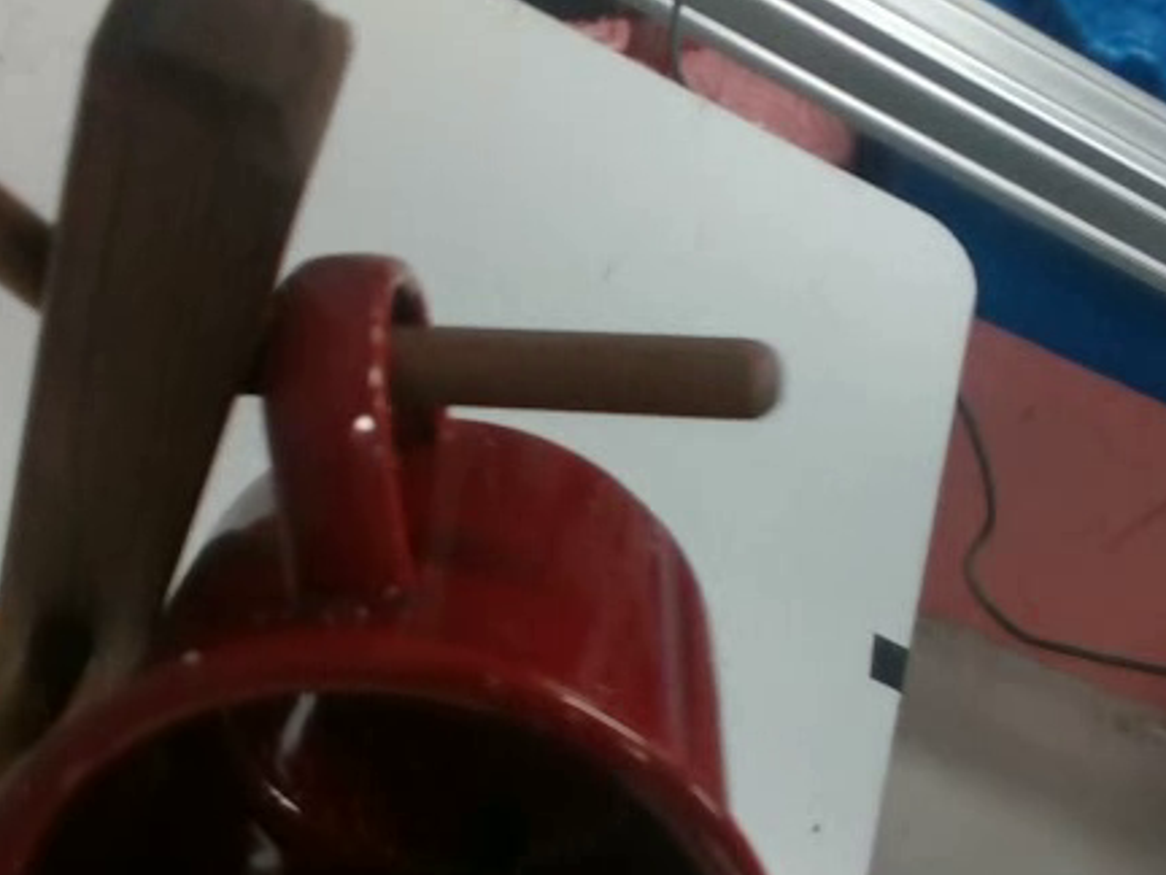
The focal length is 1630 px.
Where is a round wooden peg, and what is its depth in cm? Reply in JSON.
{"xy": [608, 374], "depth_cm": 19.0}
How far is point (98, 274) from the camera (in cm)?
18.0
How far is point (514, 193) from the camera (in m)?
0.589
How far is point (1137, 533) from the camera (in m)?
1.167
